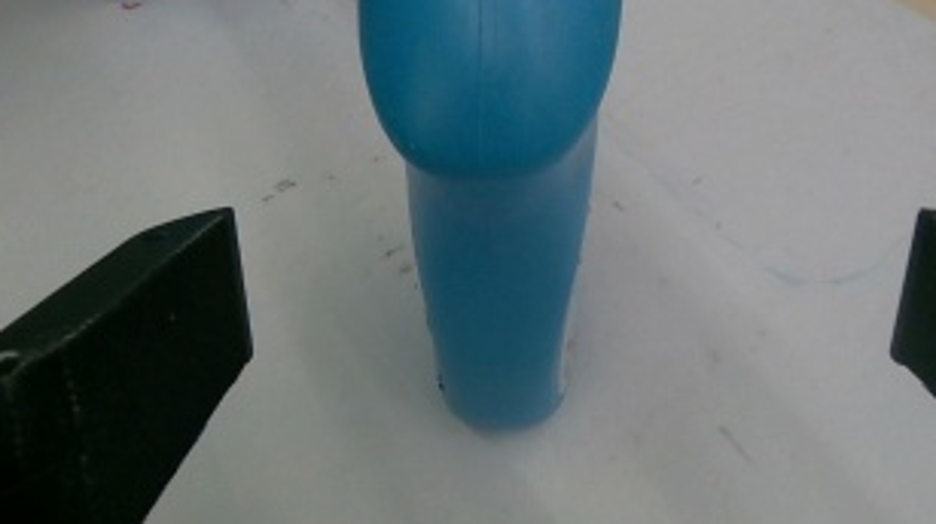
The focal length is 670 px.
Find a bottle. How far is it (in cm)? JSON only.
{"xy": [495, 132], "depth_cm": 11.7}
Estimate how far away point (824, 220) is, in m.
0.28
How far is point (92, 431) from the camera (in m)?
0.06
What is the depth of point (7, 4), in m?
0.40
